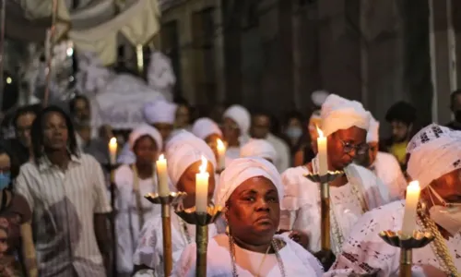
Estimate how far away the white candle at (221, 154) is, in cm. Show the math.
Opposite edges: (218, 138), (220, 171)
Real size ≈ 25.2 cm
Size in pixels = √((220 - 218)² + (171 - 138)²) = 33 px
Focal length ≈ 980 px
Depth = focal length × real size / size in pixels = 980 × 25.2 / 33 = 748.4 cm
